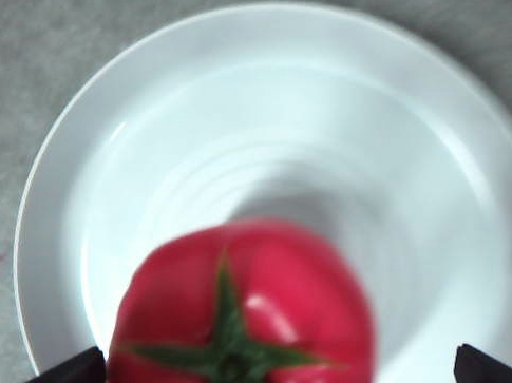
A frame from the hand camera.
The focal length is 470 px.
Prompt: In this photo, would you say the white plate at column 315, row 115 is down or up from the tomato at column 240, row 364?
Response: Up

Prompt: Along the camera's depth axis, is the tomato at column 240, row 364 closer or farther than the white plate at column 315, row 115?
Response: Closer

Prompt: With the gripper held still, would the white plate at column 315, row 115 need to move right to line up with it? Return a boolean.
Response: False

